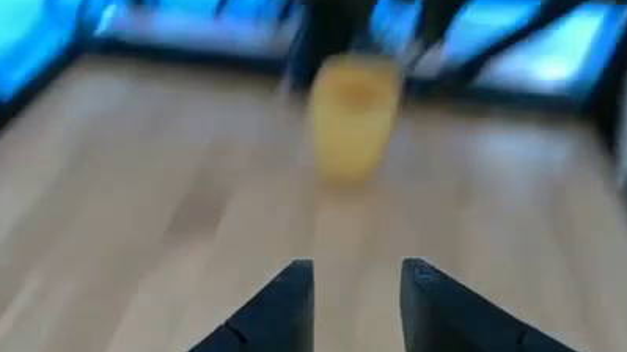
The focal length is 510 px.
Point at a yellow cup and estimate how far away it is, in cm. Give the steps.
Position in the image: (357, 84)
Edges: (338, 181), (363, 56)
Size in pixels = sqrt((363 - 338)**2 + (181 - 56)**2) = 127 px
Physical size ~ 13.7 cm
Distance from the camera = focal length * physical size / size in pixels = 510 * 13.7 / 127 = 55.0 cm
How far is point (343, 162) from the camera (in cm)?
55.0
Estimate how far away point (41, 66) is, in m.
0.67
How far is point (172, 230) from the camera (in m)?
0.49
